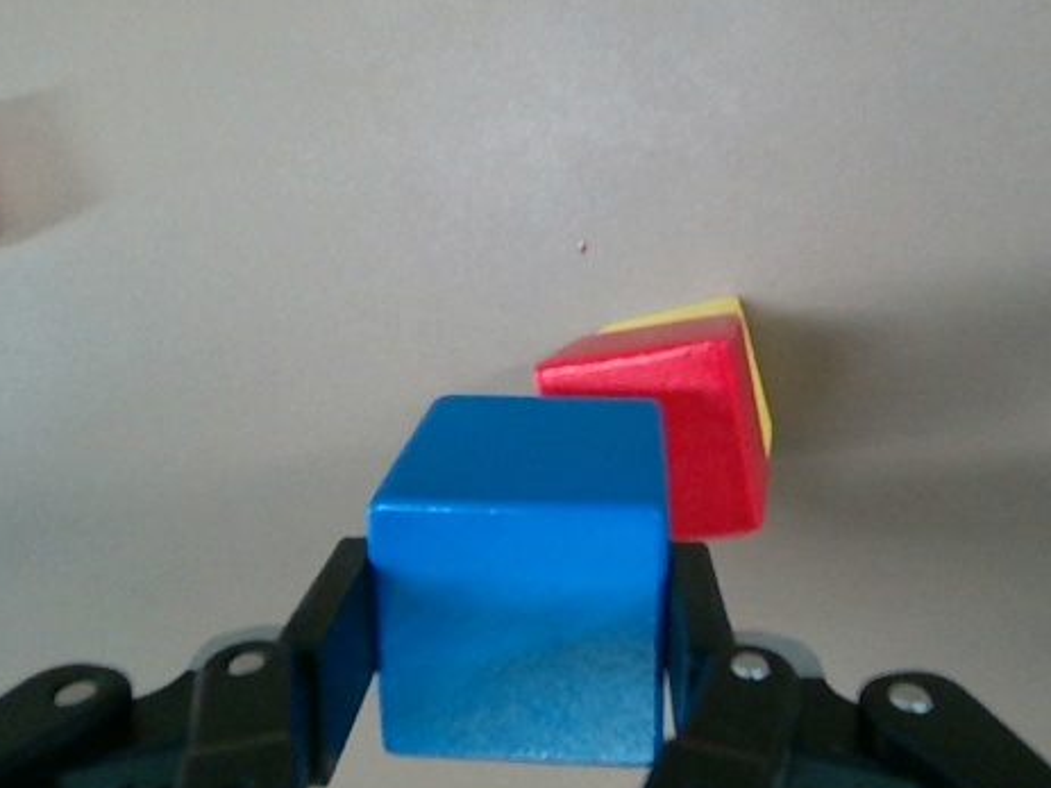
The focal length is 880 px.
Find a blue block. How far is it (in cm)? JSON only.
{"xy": [523, 575], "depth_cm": 14.3}
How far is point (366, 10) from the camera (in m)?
0.322
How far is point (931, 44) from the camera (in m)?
0.280
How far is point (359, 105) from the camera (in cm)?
32.5
